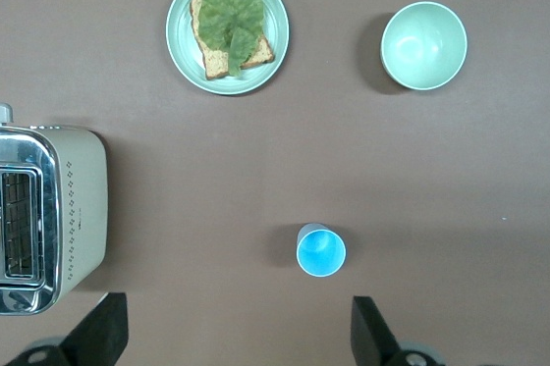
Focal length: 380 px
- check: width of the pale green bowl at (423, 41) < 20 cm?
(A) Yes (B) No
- A
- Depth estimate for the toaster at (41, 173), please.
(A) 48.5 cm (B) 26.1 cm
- A
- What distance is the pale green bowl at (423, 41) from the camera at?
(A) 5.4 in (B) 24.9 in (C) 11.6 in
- B
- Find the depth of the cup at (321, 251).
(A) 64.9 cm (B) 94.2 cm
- A
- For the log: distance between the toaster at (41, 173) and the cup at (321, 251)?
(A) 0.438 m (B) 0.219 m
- A
